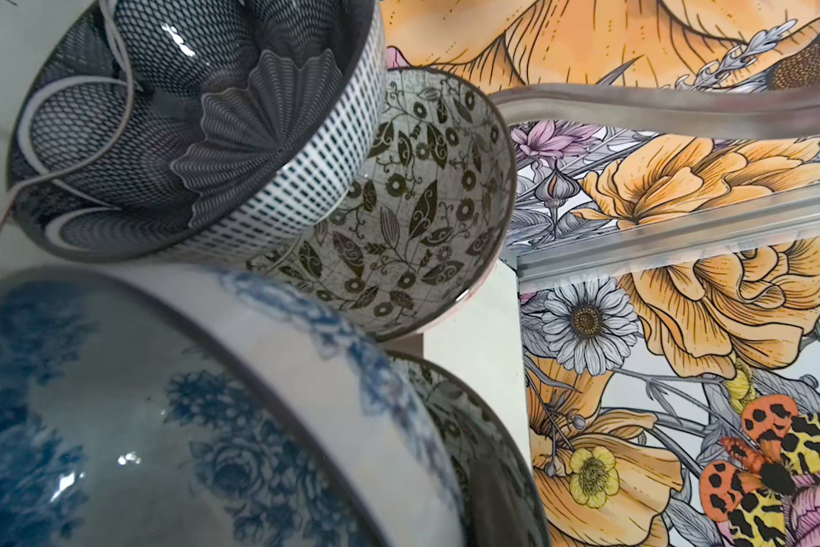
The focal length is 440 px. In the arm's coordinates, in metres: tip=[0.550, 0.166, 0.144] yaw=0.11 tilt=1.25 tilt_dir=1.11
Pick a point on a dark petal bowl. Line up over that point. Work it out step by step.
Dark petal bowl: at (201, 89)
Spot straight below the gripper: (251, 484)
Gap right in the picture: about -0.032 m
Gap up in the picture: about 0.121 m
Picture right, in the arm's axes = (cos(yaw), sin(yaw)) = (cos(0.11), sin(0.11)) = (0.994, 0.110)
Picture up, in the arm's axes = (-sin(yaw), cos(yaw)) = (-0.110, 0.994)
Move = gap right * picture right + gap up * picture up = -0.032 * (0.994, 0.110) + 0.121 * (-0.110, 0.994) = (-0.045, 0.117) m
Goal = tip + move = (0.550, 0.166) + (-0.045, 0.117) = (0.505, 0.283) m
Length of the move = sqrt((-0.045)^2 + 0.117^2) = 0.125 m
Already lined up (within 0.02 m)? 0.125 >= 0.02, so no
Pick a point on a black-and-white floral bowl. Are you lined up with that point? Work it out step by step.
Black-and-white floral bowl: at (419, 212)
Spot straight below the gripper: (251, 484)
Gap right in the picture: about 0.070 m
Gap up in the picture: about 0.111 m
Picture right, in the arm's axes = (cos(yaw), sin(yaw)) = (cos(0.11), sin(0.11)) = (0.994, 0.110)
Picture up, in the arm's axes = (-sin(yaw), cos(yaw)) = (-0.110, 0.994)
Move = gap right * picture right + gap up * picture up = 0.070 * (0.994, 0.110) + 0.111 * (-0.110, 0.994) = (0.057, 0.118) m
Goal = tip + move = (0.550, 0.166) + (0.057, 0.118) = (0.607, 0.284) m
Length of the move = sqrt(0.057^2 + 0.118^2) = 0.131 m
Lined up (within 0.02 m)? 0.131 >= 0.02, so no
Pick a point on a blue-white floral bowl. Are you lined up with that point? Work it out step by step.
Blue-white floral bowl: at (159, 445)
Spot straight below the gripper: (251, 484)
Gap right in the picture: about -0.020 m
Gap up in the picture: about 0.009 m
Picture right, in the arm's axes = (cos(yaw), sin(yaw)) = (cos(0.11), sin(0.11)) = (0.994, 0.110)
Picture up, in the arm's axes = (-sin(yaw), cos(yaw)) = (-0.110, 0.994)
Move = gap right * picture right + gap up * picture up = -0.020 * (0.994, 0.110) + 0.009 * (-0.110, 0.994) = (-0.021, 0.007) m
Goal = tip + move = (0.550, 0.166) + (-0.021, 0.007) = (0.529, 0.173) m
Length of the move = sqrt((-0.021)^2 + 0.007^2) = 0.022 m
Lined up (within 0.02 m)? 0.022 >= 0.02, so no
